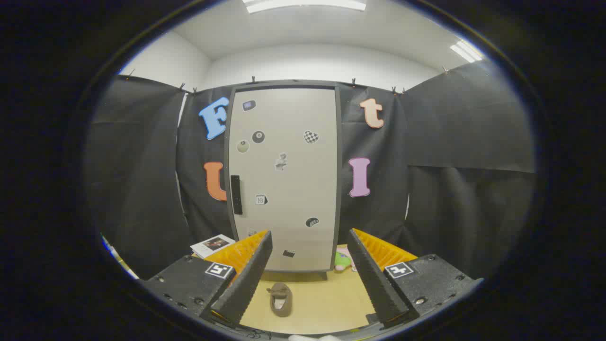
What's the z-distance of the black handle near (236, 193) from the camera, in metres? The camera is 0.473 metres from the black handle near (236, 193).
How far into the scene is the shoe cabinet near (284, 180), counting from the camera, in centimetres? Approximately 47.9 centimetres.
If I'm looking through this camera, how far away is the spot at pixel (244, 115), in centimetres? Its depth is about 45.2 centimetres.
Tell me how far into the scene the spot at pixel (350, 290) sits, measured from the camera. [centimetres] Close to 49.4 centimetres.
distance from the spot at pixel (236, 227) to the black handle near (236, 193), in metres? Estimated: 0.148 metres.
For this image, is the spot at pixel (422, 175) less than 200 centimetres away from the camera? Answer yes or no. Yes
